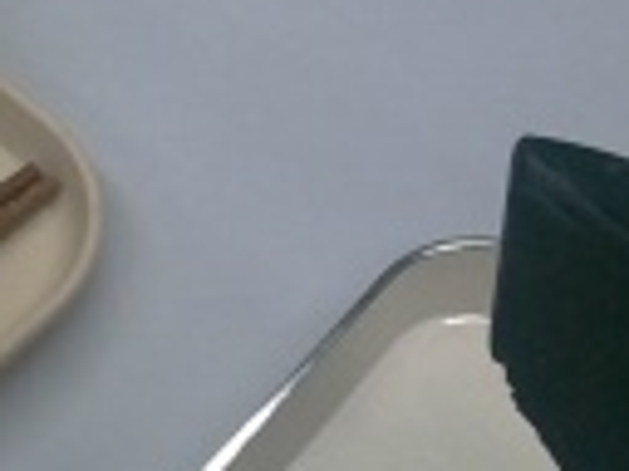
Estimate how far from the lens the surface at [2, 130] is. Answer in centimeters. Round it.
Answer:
23cm, roughly.
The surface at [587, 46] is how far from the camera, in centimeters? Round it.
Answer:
Somewhere near 30cm.
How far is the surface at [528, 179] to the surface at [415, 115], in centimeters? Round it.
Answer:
Around 18cm.
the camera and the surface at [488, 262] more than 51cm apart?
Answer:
No.
